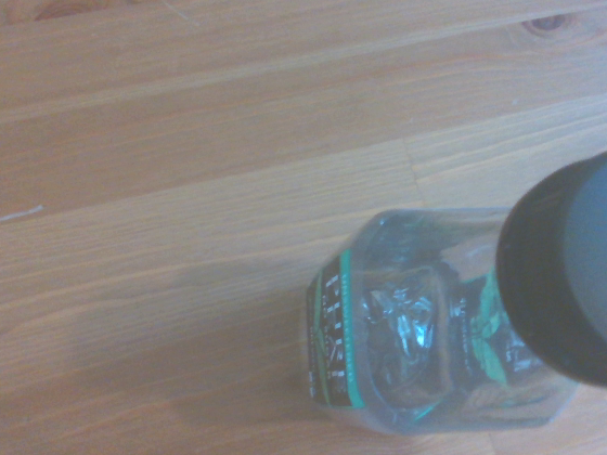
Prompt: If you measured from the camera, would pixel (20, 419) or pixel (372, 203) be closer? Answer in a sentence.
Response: It's pixel (20, 419).

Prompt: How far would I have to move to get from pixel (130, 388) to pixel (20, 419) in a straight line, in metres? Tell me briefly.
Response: Estimated: 0.044 m.

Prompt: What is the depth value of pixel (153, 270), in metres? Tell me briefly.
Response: Maybe 0.287 m.

